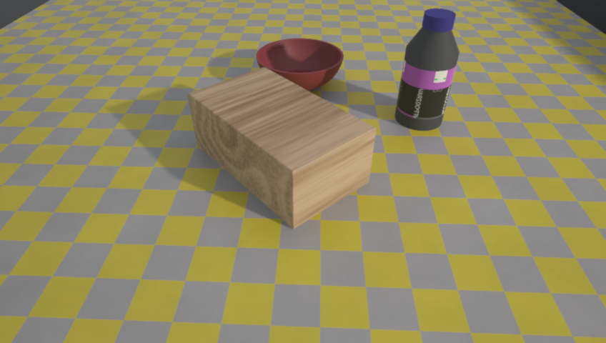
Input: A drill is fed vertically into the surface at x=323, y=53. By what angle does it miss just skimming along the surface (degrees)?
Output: 25°
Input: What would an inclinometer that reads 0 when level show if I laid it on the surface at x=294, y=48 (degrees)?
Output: 68°
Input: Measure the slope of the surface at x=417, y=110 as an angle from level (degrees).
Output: 90°
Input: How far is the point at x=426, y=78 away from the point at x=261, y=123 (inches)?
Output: 7.1 in
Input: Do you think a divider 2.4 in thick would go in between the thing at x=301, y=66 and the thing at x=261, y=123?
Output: No
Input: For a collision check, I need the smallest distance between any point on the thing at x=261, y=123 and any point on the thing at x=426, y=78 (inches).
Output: 4.0 in
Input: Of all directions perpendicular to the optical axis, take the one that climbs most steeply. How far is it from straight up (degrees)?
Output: 39°
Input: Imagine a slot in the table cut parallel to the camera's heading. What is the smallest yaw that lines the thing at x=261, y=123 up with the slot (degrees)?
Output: 41°
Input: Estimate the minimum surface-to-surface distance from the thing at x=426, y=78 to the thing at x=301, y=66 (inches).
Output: 3.2 in
